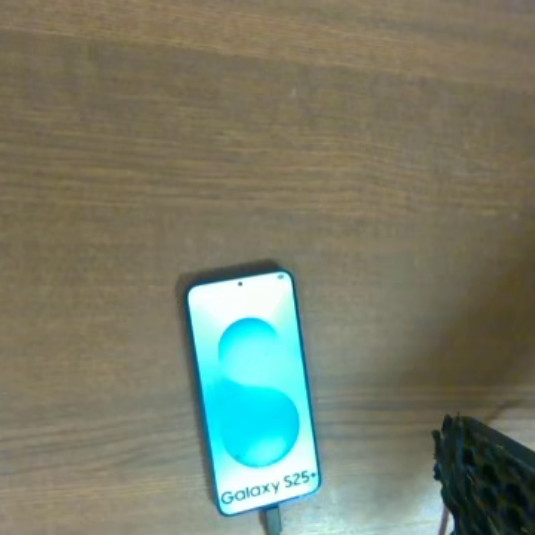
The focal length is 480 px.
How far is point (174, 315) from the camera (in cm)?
31.8
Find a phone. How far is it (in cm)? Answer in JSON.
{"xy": [241, 309], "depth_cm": 32.0}
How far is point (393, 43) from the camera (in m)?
0.358
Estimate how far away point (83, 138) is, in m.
0.304
